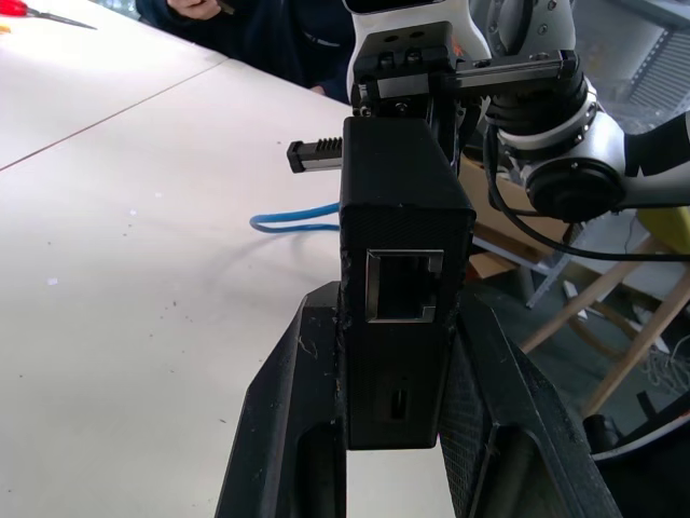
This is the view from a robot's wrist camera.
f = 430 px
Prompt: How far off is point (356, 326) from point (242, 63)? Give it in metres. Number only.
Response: 0.790

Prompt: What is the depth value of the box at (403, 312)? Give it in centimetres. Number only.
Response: 7.3

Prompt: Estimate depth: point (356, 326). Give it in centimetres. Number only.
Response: 7.4

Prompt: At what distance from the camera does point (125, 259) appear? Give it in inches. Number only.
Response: 11.4

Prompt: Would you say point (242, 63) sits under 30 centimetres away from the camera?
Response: No

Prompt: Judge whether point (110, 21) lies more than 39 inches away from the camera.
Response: No

